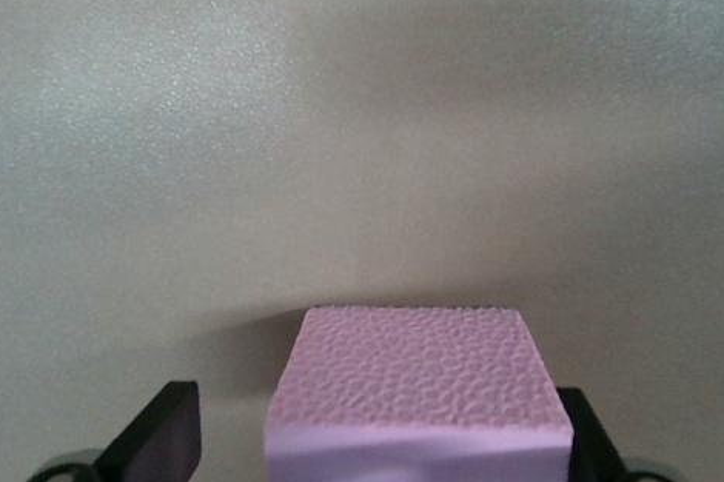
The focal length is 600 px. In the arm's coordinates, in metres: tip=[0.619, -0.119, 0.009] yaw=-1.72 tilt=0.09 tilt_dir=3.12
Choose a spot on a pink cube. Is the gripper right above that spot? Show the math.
Pink cube: pixel (416, 425)
Spot straight below the gripper: (375, 418)
Offset right in the image ≈ 0.011 m
Offset up in the image ≈ 0.026 m
Image right, in the arm's axes = (cos(yaw), sin(yaw)) = (cos(-1.72), sin(-1.72)) = (-0.149, -0.989)
Image up, in the arm's axes = (-sin(yaw), cos(yaw)) = (0.989, -0.149)
Move = offset right · image right + offset up · image up = 0.011 · (-0.149, -0.989) + 0.026 · (0.989, -0.149) = (0.024, -0.015) m
New position = tip + move = (0.619, -0.119) + (0.024, -0.015) = (0.643, -0.134) m
Distance to move = √(0.024² + (-0.015)²) = 0.028 m
Lined up (within 0.02 m)? 0.028 ≥ 0.02, so no
